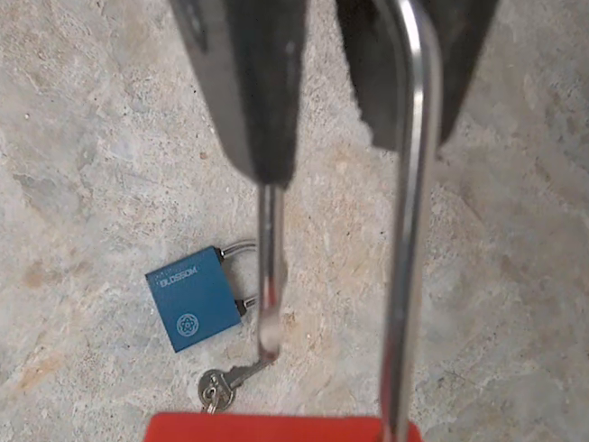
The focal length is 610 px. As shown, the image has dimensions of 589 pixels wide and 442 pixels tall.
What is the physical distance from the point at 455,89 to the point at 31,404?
0.898 ft

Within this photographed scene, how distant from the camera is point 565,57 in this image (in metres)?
0.339

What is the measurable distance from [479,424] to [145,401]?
177mm

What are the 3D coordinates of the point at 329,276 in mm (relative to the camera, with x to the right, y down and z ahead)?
(16, 28, 312)

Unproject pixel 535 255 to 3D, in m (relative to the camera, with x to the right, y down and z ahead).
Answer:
(0.129, 0.019, 0.338)

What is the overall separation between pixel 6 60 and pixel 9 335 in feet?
0.390

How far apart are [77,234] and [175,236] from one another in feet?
0.151

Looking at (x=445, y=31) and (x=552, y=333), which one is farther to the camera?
(x=552, y=333)

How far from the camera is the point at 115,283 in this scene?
0.944 ft

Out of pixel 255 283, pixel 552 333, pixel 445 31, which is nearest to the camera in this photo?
pixel 445 31

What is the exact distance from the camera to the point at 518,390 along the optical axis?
0.338 meters

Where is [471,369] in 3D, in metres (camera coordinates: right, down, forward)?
(0.093, 0.075, 0.331)

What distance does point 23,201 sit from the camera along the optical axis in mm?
277

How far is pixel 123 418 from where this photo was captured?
290 mm

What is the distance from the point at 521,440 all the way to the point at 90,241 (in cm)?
24.9

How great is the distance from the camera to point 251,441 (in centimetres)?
7.6

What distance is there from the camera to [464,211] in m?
0.328

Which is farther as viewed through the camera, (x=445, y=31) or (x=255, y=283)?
(x=255, y=283)

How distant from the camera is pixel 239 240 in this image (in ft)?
0.971

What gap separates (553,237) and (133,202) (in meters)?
0.225

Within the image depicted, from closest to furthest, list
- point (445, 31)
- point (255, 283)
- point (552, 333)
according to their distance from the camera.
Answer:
1. point (445, 31)
2. point (255, 283)
3. point (552, 333)

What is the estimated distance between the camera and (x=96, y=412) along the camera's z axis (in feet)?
0.943
